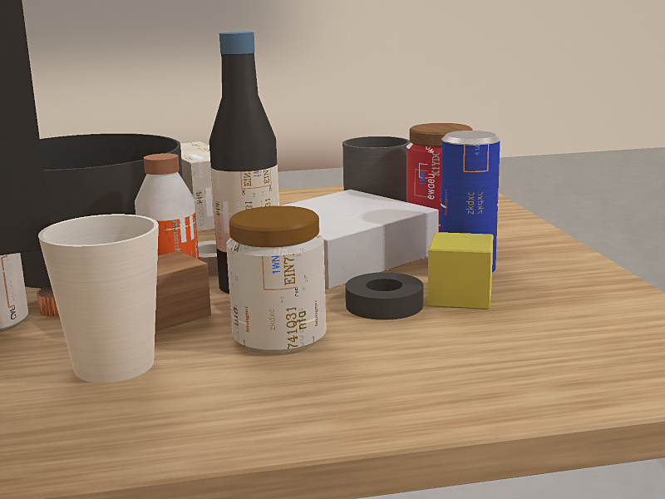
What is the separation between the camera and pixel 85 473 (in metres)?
0.491

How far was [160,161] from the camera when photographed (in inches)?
28.79

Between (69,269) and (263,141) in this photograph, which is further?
(263,141)

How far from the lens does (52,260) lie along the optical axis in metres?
0.575

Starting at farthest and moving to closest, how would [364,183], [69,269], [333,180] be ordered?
[333,180] > [364,183] > [69,269]

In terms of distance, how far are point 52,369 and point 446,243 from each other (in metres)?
0.337

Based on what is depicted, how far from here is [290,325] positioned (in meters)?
0.634

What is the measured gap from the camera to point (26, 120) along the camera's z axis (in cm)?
59.2

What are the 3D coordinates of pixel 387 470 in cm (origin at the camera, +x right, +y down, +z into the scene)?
(3.3, 13.3, 50.8)

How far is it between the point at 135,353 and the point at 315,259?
0.148 m

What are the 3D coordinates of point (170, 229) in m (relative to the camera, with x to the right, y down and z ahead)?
(-0.142, -0.018, 0.739)

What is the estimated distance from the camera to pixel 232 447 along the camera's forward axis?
516 millimetres

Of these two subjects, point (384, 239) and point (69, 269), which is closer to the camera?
point (69, 269)

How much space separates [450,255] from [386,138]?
1.038ft

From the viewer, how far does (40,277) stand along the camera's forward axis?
2.618 feet

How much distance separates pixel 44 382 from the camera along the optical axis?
0.607 m

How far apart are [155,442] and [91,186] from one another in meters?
0.325
